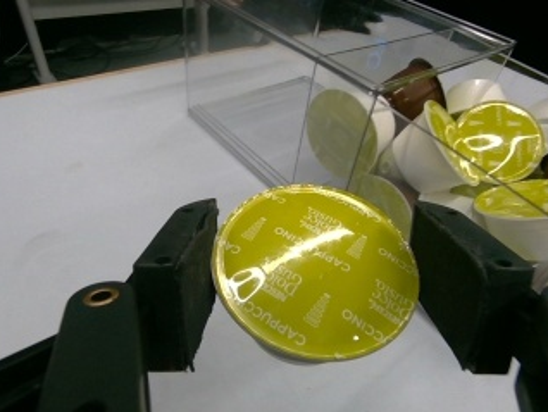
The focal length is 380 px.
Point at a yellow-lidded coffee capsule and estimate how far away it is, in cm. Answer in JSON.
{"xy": [316, 280], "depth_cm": 9.2}
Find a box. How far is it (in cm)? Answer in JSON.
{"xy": [271, 56], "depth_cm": 29.7}
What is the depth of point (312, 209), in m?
0.108
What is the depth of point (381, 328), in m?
0.086
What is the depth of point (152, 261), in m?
0.071
